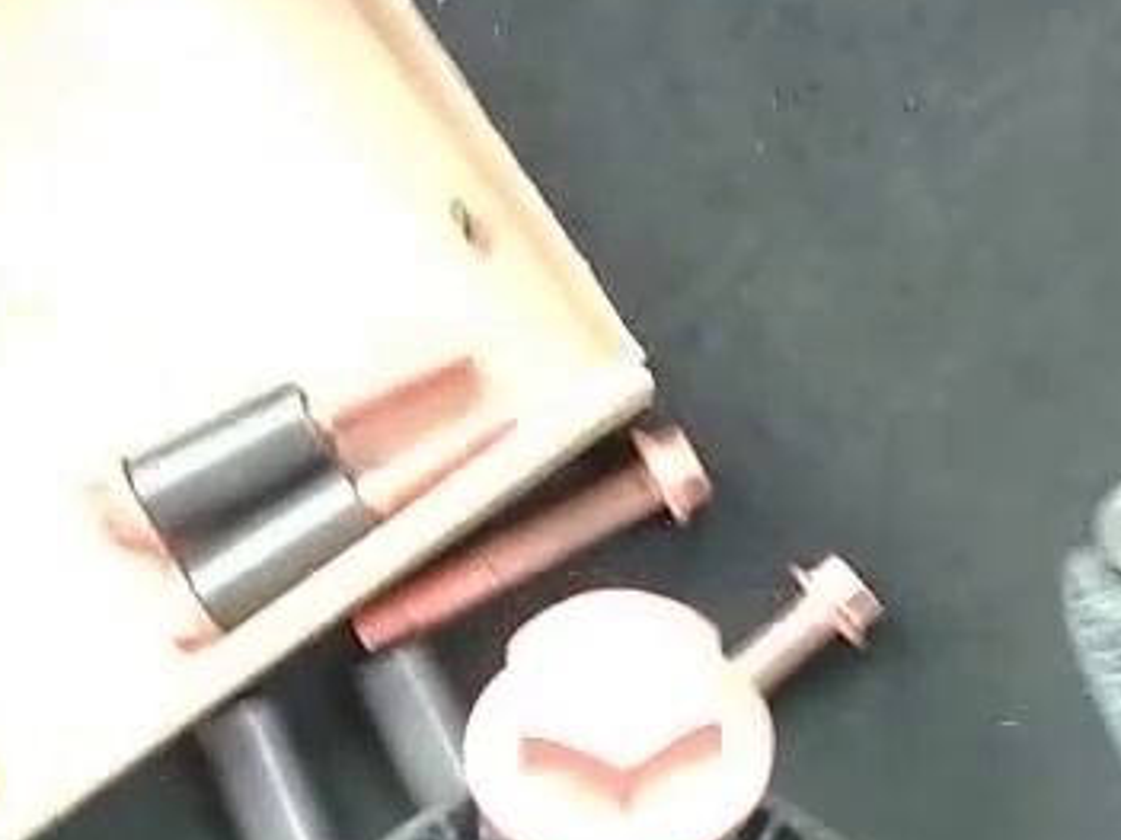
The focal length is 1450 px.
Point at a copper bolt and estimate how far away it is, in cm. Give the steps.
Position in the image: (669, 480)
Edges: (391, 591), (696, 460)
Size in pixels = √((696 − 391)² + (591 − 460)²) = 332 px
Actual size ≈ 6.4 cm
Depth = focal length × actual size ÷ size in pixels = 1450 × 6.4 ÷ 332 = 28.0 cm
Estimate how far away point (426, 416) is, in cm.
27.9
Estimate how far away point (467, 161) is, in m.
0.280
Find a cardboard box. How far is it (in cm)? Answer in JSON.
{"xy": [122, 151], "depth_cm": 27.7}
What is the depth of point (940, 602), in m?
0.289
